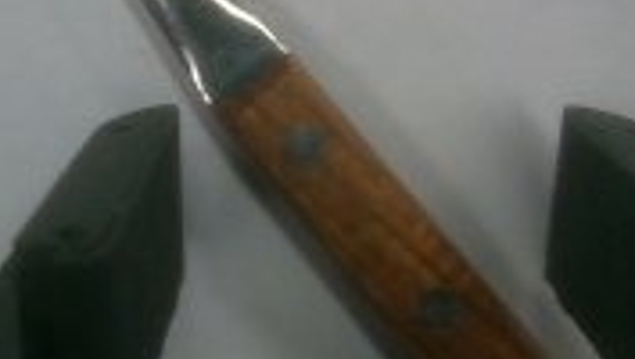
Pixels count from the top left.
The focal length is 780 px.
Question: What depth would a depth sensor at the camera report for the spot at (378, 227)? Give it in mm. Format: JSON
Answer: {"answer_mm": 101}

Question: Compute the norm of the vector from the spot at (199, 328) to the spot at (349, 52). Give it in mm. Format: JSON
Answer: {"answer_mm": 48}

Question: depth from camera for the spot at (507, 296)
Give it in mm. Format: JSON
Answer: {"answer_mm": 118}

